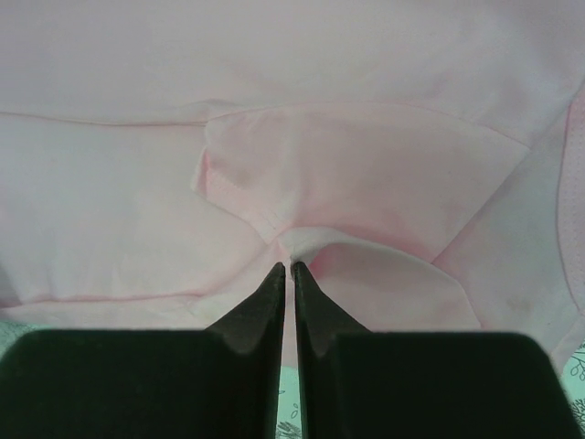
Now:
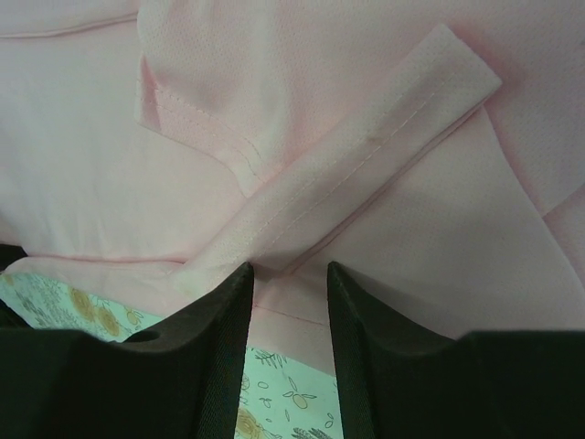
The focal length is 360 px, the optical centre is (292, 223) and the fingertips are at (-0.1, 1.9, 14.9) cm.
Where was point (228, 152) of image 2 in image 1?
[252, 214]
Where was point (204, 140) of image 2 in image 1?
[235, 205]
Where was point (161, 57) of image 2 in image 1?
[217, 152]
